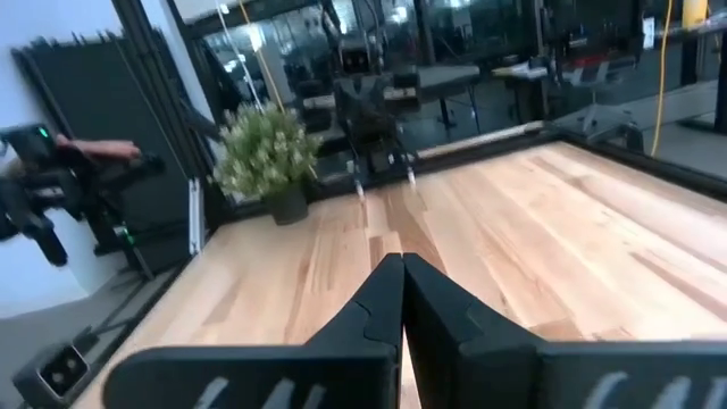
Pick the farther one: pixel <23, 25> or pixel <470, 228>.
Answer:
Pixel <23, 25>
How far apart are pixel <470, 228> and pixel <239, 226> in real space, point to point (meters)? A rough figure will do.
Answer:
0.5 meters
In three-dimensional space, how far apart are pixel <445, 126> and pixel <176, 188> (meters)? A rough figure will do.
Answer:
2.6 meters
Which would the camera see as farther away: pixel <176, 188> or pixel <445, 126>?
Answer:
Pixel <445, 126>
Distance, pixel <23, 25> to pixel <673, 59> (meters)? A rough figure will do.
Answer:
4.7 meters
